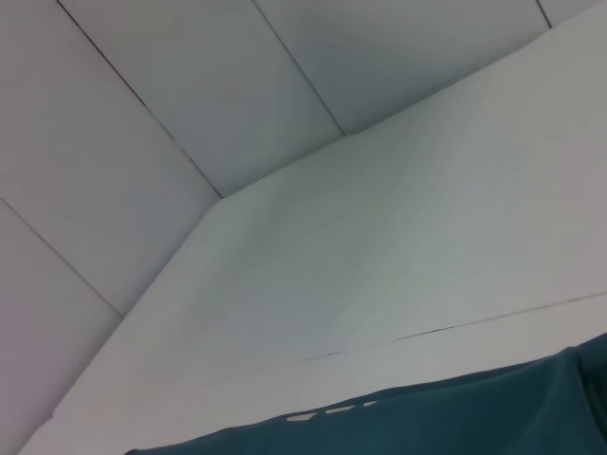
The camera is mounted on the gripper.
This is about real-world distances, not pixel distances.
The distance separating point (100, 413) and point (338, 195) is roughly 17.8 in.
In this image, the depth of point (471, 140) is roughly 28.6 in.
The estimated depth of point (309, 87) from the camera is 41.4 in.
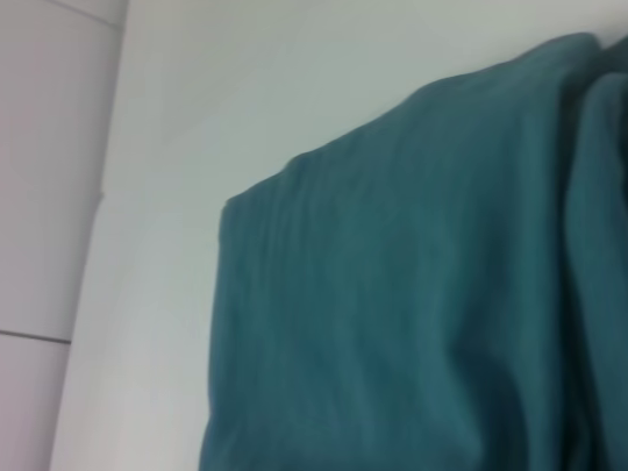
The distance separating point (204, 170) and point (131, 449) is roughly 8.5 in.
In this image, the depth of point (204, 170) is roughly 21.1 in.
The estimated depth of point (9, 470) from the camera is 28.0 in.
